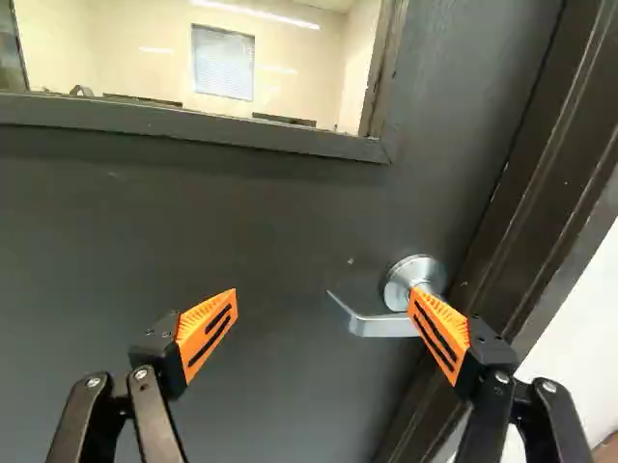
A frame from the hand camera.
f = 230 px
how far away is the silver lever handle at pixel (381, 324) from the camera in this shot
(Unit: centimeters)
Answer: About 22.6cm.
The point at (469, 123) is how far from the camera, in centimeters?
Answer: Around 23.0cm.
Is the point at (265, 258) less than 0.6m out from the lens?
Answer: yes
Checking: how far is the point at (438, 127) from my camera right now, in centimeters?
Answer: Estimated at 22.7cm.
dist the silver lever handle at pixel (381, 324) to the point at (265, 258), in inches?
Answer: That's roughly 5.5in.
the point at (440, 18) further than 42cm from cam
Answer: no
